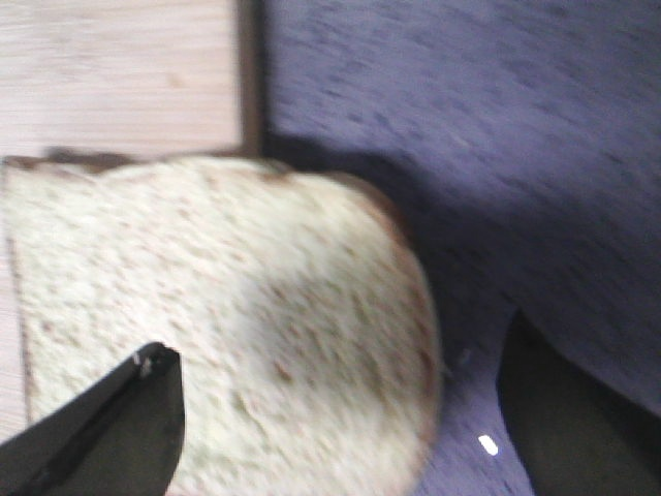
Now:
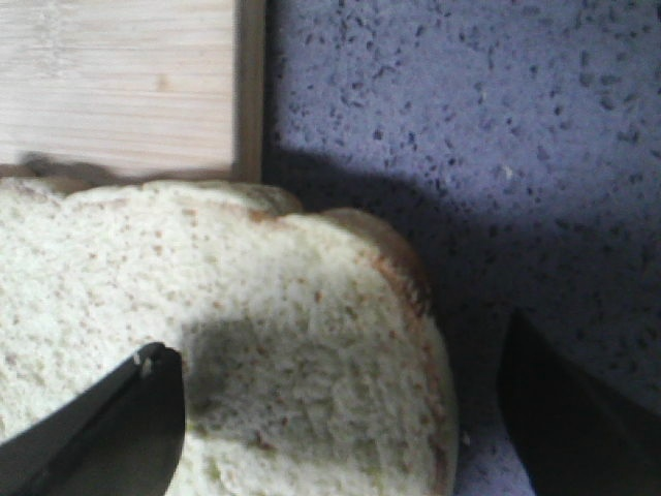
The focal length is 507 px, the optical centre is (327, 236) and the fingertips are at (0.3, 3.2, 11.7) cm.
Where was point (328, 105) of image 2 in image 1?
[312, 96]
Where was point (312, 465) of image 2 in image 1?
[325, 386]
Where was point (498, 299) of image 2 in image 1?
[462, 246]
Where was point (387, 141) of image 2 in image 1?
[364, 123]
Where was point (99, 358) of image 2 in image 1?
[133, 314]
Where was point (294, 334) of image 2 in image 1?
[304, 274]
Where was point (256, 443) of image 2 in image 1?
[275, 372]
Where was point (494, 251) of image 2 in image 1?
[455, 208]
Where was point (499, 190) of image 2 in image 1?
[456, 158]
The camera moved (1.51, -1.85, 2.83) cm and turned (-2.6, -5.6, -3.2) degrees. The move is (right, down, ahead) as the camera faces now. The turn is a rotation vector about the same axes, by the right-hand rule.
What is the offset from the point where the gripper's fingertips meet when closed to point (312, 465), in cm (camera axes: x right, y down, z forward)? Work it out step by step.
Match in image 1: (325, 386)
Lens distortion: small
Corrected for the turn = (325, 386) rotated by (2.6, 5.6, 3.2) degrees = (367, 363)
Shift in y = 363 − 465 = -102 px
Pixels from centre = 363 − 236 = 127 px
Depth = (focal length × move down − pixels from centre × move ahead) ÷ shift = (507 × (-1.85) − 127 × 2.83) ÷ (-102) = (-937.95 − 359.41) ÷ (-102) = -1297.36 ÷ (-102) = 12.7 cm
Right of the camera = (x − centre x) × depth ÷ focal length = (312 − 327) × 12.7 ÷ 507 = -0.4 cm
Down from the camera = (y − centre y) × depth ÷ focal length = (465 − 236) × 12.7 ÷ 507 = 5.7 cm
Offset = (right, down, depth) − fingertips = (-0.4, 5.7, 12.7) − (0.3, 3.2, 11.7) = (-0.7, 2.5, 1.0) cm
If I closed now, would that point be between the fingertips? no
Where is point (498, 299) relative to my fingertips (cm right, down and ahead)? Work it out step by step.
Match in image 1: (462, 246)
Lens distortion: small
Corrected for the turn = (462, 246) rotated by (2.6, 5.6, 3.2) degrees = (516, 232)
Shift in y = 232 − 299 = -67 px
Pixels from centre = 232 − 236 = -4 px
Depth = (focal length × move down − pixels from centre × move ahead) ÷ shift = (507 × (-1.85) − (-4) × 2.83) ÷ (-67) = (-937.95 − (-11.32)) ÷ (-67) = -926.63 ÷ (-67) = 13.8 cm
Right of the camera = (x − centre x) × depth ÷ focal length = (498 − 327) × 13.8 ÷ 507 = 4.7 cm
Down from the camera = (y − centre y) × depth ÷ focal length = (299 − 236) × 13.8 ÷ 507 = 1.7 cm
Offset = (right, down, depth) − fingertips = (4.7, 1.7, 13.8) − (0.3, 3.2, 11.7) = (4.4, -1.5, 2.1) cm
If I closed now, would that point be between the fingertips? no
